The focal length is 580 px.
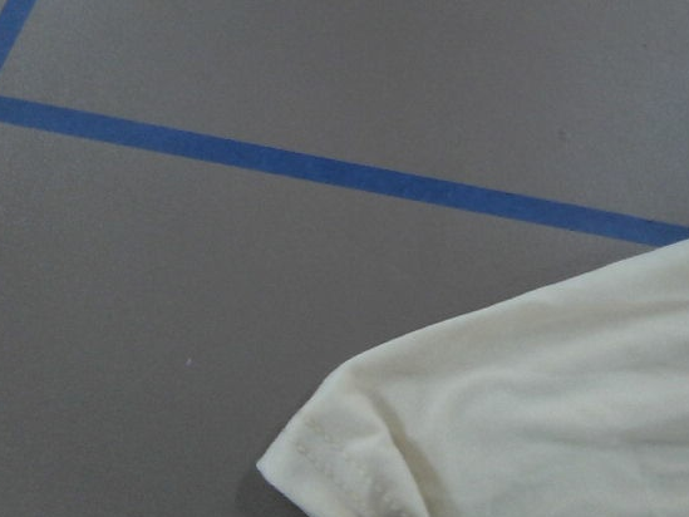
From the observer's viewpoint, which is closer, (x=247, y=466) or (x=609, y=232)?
(x=247, y=466)

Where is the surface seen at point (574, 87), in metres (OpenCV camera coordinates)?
(0.087, -0.065, 0.217)

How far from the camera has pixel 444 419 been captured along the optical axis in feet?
0.550

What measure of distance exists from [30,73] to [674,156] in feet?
0.761

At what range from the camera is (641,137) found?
0.211m

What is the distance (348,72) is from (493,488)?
0.148m

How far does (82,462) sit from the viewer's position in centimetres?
16.4

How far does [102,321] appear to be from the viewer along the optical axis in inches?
6.99

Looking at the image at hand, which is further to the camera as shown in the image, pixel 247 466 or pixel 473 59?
pixel 473 59

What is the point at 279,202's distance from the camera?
0.194 meters

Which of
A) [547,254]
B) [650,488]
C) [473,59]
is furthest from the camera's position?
[473,59]

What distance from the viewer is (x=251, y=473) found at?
0.540 feet

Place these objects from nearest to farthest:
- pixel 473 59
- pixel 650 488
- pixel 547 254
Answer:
1. pixel 650 488
2. pixel 547 254
3. pixel 473 59

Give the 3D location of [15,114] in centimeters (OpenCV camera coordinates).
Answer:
(-11.1, -4.9, 20.1)

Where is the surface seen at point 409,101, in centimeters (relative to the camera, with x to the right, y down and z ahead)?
(2.4, -5.7, 21.1)

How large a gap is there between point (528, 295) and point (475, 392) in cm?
3.5

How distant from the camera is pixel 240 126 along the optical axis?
8.02 inches

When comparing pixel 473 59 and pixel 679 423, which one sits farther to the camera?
pixel 473 59

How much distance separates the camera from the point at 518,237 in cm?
19.4

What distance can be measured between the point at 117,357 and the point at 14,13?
0.137m

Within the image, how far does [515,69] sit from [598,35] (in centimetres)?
4.0

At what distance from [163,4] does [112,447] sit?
0.519 ft

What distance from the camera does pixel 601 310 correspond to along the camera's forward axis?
7.09 inches
